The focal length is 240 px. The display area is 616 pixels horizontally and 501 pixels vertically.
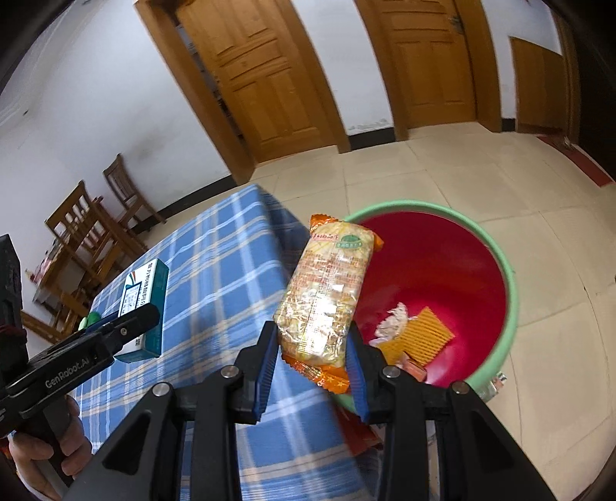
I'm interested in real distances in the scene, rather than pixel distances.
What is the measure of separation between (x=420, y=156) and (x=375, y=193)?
0.497 m

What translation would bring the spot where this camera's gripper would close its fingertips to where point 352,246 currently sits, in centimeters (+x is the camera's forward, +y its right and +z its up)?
(0.6, 2.4, 4.8)

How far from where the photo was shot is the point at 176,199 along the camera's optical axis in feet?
6.650

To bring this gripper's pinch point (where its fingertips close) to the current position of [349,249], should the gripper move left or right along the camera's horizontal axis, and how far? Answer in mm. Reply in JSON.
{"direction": "right", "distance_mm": 22}

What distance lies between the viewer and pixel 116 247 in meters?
1.258

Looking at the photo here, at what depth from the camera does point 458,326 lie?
35.4 cm

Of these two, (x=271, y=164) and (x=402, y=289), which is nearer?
(x=402, y=289)

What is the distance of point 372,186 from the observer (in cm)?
124.6

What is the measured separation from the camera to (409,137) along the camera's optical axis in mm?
1498

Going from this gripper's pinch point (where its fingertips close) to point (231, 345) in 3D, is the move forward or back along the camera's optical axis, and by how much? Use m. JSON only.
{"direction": "forward", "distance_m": 0.084}

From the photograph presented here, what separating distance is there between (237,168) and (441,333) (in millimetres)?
1910

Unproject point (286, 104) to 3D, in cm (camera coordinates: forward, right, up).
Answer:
(156.5, -17.7, 131.0)

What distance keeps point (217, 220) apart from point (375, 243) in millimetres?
330

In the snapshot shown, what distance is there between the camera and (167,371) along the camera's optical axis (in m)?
0.221

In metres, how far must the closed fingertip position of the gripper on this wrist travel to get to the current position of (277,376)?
0.076

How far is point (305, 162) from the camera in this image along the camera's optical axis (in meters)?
1.732

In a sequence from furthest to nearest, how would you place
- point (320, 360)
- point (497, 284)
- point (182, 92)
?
point (182, 92), point (497, 284), point (320, 360)

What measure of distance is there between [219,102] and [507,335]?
2.369 meters

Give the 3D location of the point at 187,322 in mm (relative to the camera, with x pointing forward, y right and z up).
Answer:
(258, -148, -68)

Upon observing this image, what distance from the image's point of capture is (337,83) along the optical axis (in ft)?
3.983

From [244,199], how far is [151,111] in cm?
186.4

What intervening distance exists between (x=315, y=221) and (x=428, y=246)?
8.42 inches

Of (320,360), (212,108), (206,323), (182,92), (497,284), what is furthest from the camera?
(212,108)

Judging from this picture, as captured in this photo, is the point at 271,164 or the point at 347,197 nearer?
the point at 347,197

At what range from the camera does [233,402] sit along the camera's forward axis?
2.62 inches

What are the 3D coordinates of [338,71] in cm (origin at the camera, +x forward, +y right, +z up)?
(114.3, 19.8, 127.8)

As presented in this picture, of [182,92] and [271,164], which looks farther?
[271,164]
